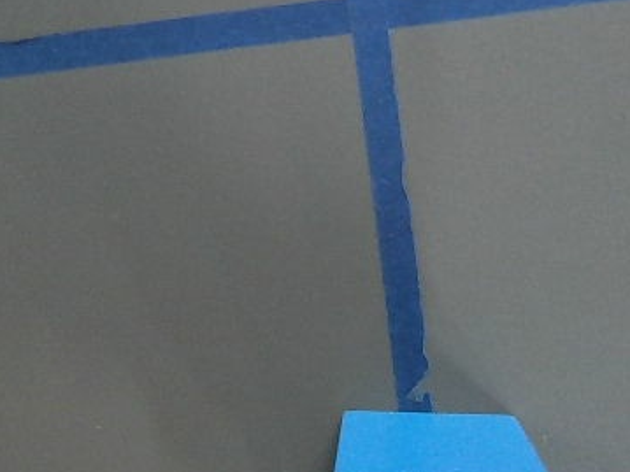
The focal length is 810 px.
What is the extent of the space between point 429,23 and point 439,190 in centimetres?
4.6

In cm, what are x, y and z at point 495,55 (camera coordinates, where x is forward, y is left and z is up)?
(21.9, -4.9, 5.0)

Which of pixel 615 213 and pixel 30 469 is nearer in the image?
pixel 615 213

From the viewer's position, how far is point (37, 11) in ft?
0.749

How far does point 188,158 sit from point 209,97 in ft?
0.059

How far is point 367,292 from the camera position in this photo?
0.744 feet

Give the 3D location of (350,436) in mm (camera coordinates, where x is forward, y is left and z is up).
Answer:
(210, -9, -51)

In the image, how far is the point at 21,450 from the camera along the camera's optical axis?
23.9 cm

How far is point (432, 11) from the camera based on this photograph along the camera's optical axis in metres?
0.219

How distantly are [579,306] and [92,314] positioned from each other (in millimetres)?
136

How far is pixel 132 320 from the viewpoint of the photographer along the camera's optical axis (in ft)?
0.765

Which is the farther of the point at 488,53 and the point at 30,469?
the point at 30,469

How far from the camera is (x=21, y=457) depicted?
23.9 cm

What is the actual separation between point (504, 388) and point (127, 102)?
0.431ft

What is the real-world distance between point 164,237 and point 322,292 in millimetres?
46

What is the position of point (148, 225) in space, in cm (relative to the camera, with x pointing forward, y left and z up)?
(23.1, 4.6, 0.3)

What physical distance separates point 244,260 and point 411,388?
0.193 feet

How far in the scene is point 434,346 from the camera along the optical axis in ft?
0.743

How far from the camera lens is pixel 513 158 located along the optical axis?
0.220m

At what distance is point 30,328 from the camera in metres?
0.236
